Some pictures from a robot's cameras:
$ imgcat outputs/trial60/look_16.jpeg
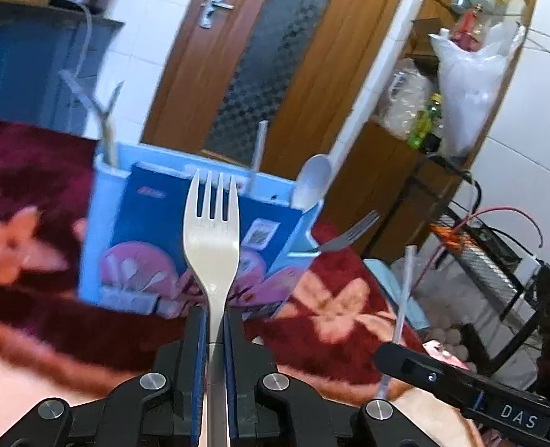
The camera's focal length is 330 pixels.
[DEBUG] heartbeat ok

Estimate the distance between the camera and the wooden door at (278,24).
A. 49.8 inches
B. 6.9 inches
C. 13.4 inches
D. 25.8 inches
A. 49.8 inches

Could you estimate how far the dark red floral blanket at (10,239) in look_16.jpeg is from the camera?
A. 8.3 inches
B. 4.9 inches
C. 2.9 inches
A. 8.3 inches

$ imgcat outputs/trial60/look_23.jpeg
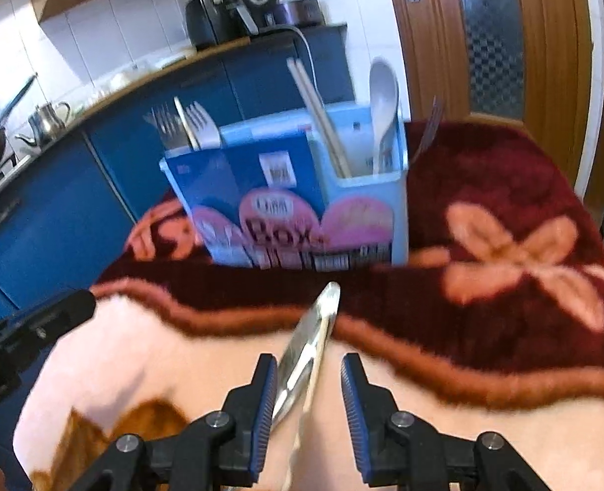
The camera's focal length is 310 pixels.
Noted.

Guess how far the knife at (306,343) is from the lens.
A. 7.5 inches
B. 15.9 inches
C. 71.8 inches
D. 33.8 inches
A. 7.5 inches

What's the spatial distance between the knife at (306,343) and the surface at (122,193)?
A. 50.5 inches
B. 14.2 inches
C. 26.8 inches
C. 26.8 inches

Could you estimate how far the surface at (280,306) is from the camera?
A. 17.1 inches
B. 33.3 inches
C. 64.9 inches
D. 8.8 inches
D. 8.8 inches

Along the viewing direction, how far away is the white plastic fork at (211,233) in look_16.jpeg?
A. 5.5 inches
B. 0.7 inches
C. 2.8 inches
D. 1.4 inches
A. 5.5 inches

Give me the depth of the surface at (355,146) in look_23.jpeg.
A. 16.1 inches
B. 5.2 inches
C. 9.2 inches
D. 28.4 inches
C. 9.2 inches

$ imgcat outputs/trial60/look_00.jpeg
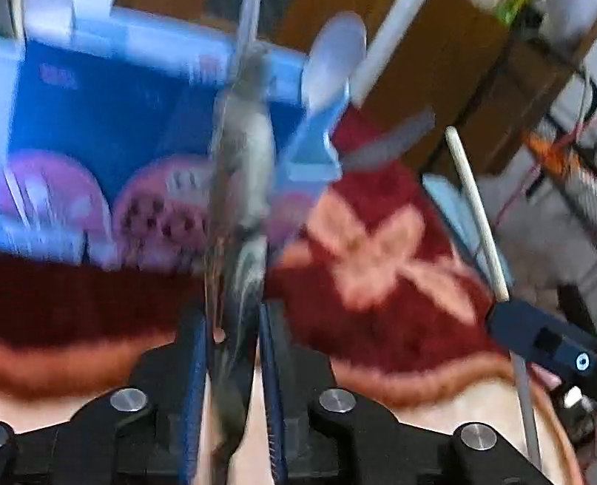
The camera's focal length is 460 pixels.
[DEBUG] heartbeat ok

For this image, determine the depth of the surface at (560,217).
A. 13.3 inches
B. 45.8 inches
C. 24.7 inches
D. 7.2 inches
C. 24.7 inches

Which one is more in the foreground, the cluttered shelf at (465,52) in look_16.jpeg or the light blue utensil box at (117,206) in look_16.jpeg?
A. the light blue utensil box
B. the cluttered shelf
A. the light blue utensil box

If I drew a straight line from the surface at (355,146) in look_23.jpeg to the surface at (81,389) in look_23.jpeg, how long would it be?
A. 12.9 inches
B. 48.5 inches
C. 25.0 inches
A. 12.9 inches

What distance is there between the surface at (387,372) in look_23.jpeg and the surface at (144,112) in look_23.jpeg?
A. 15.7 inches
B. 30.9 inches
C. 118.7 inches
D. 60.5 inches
B. 30.9 inches

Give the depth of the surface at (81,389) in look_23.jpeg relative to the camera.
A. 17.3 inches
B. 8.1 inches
B. 8.1 inches

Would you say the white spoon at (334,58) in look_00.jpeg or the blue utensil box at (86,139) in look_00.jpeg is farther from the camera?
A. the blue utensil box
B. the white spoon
B. the white spoon

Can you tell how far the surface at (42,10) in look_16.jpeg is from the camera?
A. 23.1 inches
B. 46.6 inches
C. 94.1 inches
A. 23.1 inches

